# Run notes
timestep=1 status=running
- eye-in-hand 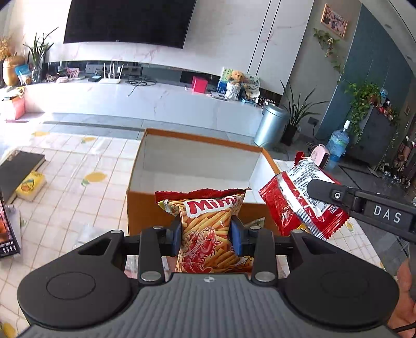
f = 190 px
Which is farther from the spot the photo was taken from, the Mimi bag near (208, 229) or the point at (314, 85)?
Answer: the point at (314, 85)
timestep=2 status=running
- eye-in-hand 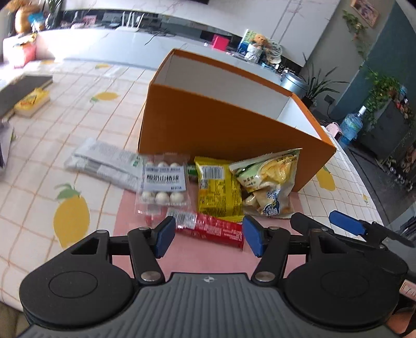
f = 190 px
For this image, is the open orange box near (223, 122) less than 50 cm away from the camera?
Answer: yes
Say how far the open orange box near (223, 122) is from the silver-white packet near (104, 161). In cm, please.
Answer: around 16 cm
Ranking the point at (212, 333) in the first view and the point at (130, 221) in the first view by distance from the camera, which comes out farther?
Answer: the point at (130, 221) in the first view
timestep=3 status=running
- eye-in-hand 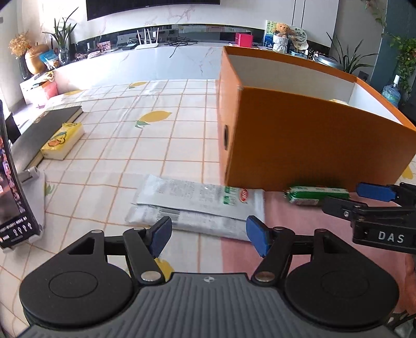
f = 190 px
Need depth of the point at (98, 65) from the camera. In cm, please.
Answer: around 131 cm
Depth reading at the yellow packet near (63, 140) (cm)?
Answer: around 23 cm
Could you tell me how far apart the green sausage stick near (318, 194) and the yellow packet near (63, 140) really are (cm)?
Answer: around 35 cm
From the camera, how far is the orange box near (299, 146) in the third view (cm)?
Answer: around 16 cm
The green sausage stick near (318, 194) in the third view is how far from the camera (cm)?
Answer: around 19 cm
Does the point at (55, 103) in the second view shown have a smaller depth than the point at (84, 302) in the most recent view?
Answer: no
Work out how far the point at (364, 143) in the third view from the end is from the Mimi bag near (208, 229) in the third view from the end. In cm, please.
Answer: around 311 cm
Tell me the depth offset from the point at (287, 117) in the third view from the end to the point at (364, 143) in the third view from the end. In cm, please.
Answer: around 54 cm
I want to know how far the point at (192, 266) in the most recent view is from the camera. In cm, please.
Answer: around 15 cm
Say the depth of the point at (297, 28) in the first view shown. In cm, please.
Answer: around 146 cm
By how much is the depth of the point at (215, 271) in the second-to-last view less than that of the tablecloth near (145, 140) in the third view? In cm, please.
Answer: 7 cm
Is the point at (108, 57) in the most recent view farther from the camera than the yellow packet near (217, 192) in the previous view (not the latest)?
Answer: yes
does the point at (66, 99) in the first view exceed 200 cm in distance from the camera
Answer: no
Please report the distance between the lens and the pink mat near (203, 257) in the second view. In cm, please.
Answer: around 20 cm
